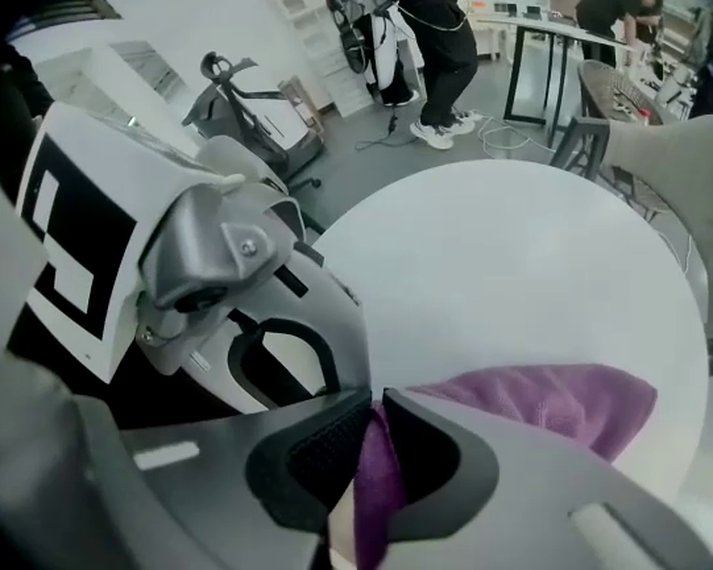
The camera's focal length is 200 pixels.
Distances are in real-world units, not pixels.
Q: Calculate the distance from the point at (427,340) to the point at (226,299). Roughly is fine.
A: Looks like 145 mm.
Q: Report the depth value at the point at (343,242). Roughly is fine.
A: Approximately 237 mm.
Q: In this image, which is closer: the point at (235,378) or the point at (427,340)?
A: The point at (235,378), it seems.
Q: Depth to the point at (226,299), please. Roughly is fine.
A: About 73 mm.
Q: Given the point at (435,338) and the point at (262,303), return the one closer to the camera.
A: It's the point at (262,303).
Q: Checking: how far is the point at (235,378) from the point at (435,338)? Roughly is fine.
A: roughly 143 mm
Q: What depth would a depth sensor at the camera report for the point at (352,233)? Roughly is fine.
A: Roughly 235 mm.
